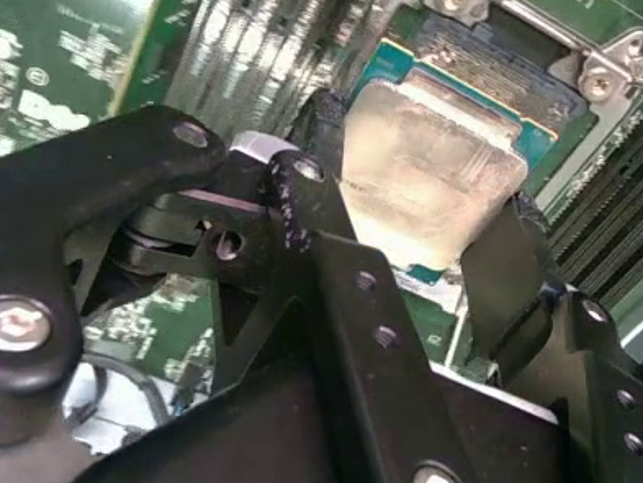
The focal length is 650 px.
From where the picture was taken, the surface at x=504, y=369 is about 0.12 m away.
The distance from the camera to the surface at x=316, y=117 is 0.14 m.
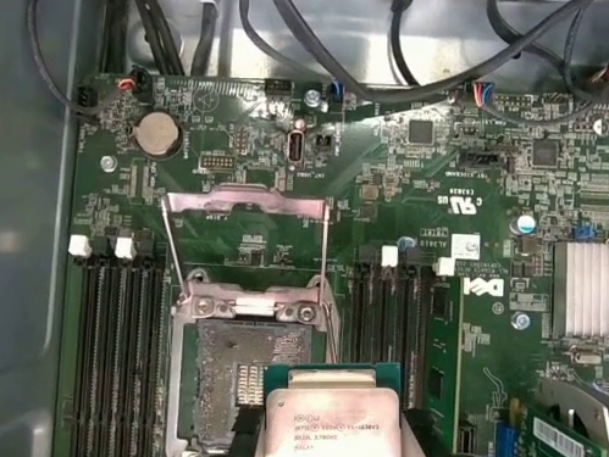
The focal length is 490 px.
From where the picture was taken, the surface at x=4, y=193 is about 0.18 m away.
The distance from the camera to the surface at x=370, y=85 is 0.24 m.
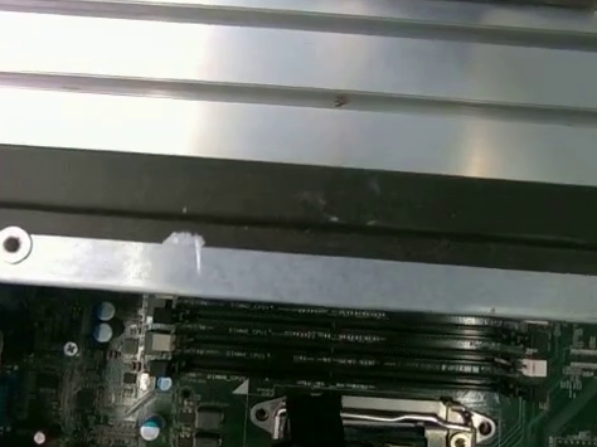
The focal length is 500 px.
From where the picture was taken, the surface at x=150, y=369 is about 0.19 m away.
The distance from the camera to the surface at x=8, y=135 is 0.24 m.
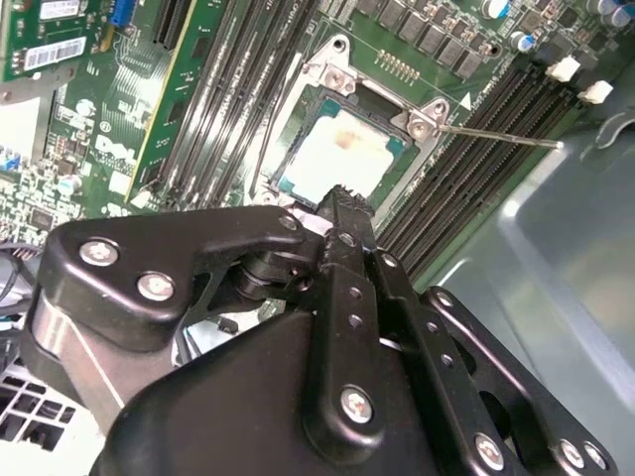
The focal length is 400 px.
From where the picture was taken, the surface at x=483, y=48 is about 0.17 m away.
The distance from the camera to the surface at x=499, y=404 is 0.10 m.
